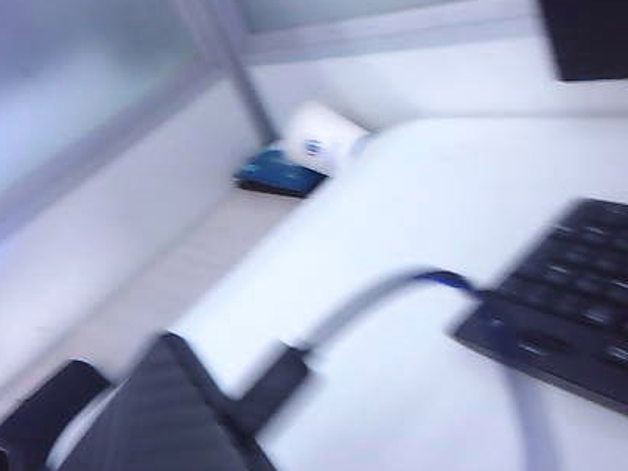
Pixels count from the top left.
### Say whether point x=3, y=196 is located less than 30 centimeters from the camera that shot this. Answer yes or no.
no

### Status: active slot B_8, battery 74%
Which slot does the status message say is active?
Slot B_8

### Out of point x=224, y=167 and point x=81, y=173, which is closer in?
point x=81, y=173

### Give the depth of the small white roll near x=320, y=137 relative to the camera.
around 74.3 centimeters

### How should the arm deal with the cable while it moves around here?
Move slowly and keep slack in the cable so it doesn't snag or pull on its plug.

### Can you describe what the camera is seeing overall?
The view is a blurry, tilted look at a white tabletop with a black keyboard on the right and a cable running across the surface. Dark gripper parts show at the lower left. Near the far edge there is a white object with a blue mark beside a blue item, with pale partition panels behind.

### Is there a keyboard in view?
Yes, on the right.

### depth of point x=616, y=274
around 40.3 centimeters

